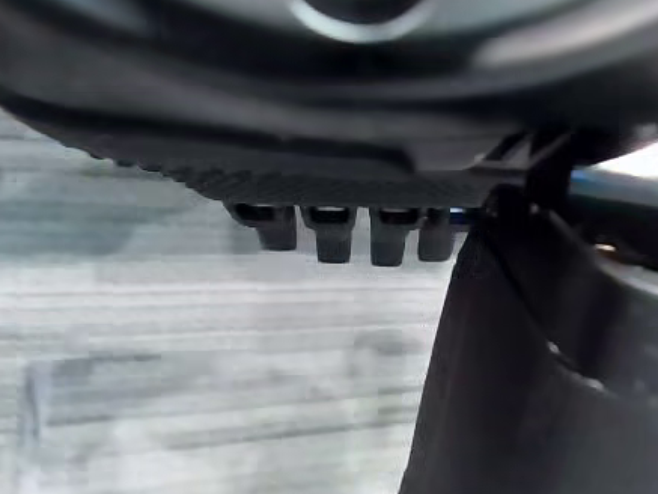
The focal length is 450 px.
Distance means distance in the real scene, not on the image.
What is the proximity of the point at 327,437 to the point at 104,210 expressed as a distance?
1.367 feet

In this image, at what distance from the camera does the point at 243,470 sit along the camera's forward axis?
54.3 centimetres

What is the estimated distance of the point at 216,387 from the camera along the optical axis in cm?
57.2

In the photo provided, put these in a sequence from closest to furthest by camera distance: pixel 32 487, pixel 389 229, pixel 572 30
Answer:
pixel 572 30
pixel 389 229
pixel 32 487

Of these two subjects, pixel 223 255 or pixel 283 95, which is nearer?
pixel 283 95

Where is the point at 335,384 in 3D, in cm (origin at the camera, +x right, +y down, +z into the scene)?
(0.8, 18.4, 58.6)

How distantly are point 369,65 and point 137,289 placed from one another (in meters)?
0.61

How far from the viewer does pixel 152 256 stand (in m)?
0.61

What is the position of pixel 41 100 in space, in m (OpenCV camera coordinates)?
(-0.037, -0.019, 0.063)

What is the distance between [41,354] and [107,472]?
0.16 metres

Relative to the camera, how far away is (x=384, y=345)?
1.993 feet

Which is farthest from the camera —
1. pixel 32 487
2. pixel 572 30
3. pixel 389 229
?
pixel 32 487

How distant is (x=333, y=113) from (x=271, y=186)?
0.03 meters

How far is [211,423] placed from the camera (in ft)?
1.83

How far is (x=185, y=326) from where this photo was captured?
0.59 meters

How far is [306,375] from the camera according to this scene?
0.59 metres

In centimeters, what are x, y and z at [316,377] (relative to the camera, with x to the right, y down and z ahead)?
(-1.6, 17.3, 58.7)

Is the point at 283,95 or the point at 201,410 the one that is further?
the point at 201,410

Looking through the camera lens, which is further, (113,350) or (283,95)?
(113,350)

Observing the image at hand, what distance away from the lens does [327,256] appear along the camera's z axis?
6.59 inches

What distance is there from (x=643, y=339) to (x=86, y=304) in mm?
645

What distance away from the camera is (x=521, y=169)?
0.210 feet
